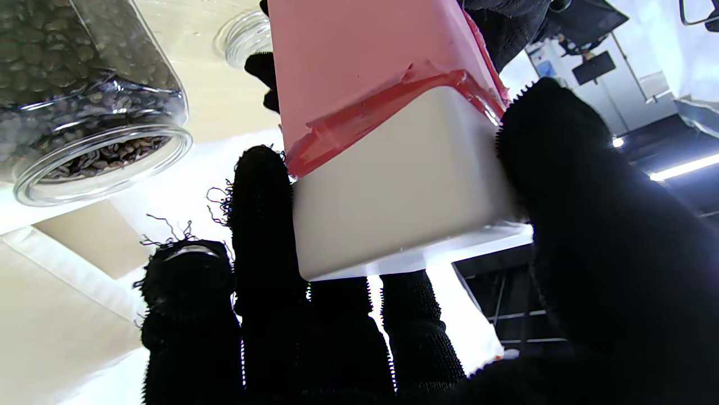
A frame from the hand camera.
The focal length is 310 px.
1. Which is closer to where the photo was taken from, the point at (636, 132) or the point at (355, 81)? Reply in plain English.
In the comparison between the point at (636, 132) and the point at (355, 81), the closer to the camera is the point at (355, 81).
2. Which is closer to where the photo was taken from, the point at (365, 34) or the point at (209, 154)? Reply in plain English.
In the comparison between the point at (365, 34) and the point at (209, 154), the closer to the camera is the point at (365, 34).
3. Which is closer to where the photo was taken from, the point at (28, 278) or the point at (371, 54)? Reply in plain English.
In the comparison between the point at (28, 278) and the point at (371, 54), the closer to the camera is the point at (371, 54).
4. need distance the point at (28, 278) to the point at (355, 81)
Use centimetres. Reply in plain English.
The actual distance between the point at (28, 278) and the point at (355, 81) is close to 50.3 cm.
